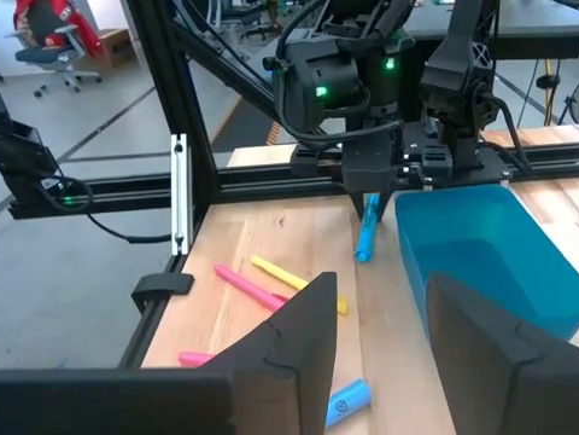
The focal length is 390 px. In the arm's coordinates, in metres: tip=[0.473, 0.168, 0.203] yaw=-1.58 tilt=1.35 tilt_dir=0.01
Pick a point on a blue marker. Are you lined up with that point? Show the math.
Blue marker: pixel (349, 399)
Going straight down, the gripper lands: below the picture
Gap right in the picture ≈ -0.025 m
Gap up in the picture ≈ 0.090 m
Picture right, in the arm's axes = (cos(yaw), sin(yaw)) = (cos(-1.58), sin(-1.58)) = (-0.009, -1.000)
Picture up, in the arm's axes = (-sin(yaw), cos(yaw)) = (1.000, -0.009)
Move = gap right × picture right + gap up × picture up = -0.025 × (-0.009, -1.000) + 0.090 × (1.000, -0.009) = (0.090, 0.024) m
New position = tip + move = (0.473, 0.168) + (0.090, 0.024) = (0.563, 0.192) m
Length of the move = √(0.090² + 0.024²) = 0.093 m
Lined up (within 0.02 m)? 0.093 ≥ 0.02, so no
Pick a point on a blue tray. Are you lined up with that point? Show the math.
Blue tray: pixel (473, 237)
Going straight down, the gripper lands: below the picture
Gap right in the picture ≈ 0.120 m
Gap up in the picture ≈ 0.290 m
Picture right, in the arm's axes = (cos(yaw), sin(yaw)) = (cos(-1.58), sin(-1.58)) = (-0.009, -1.000)
Picture up, in the arm's axes = (-sin(yaw), cos(yaw)) = (1.000, -0.009)
Move = gap right × picture right + gap up × picture up = 0.120 × (-0.009, -1.000) + 0.290 × (1.000, -0.009) = (0.289, -0.123) m
New position = tip + move = (0.473, 0.168) + (0.289, -0.123) = (0.762, 0.045) m
Length of the move = √(0.289² + (-0.123)²) = 0.314 m
Lined up (within 0.02 m)? 0.314 ≥ 0.02, so no
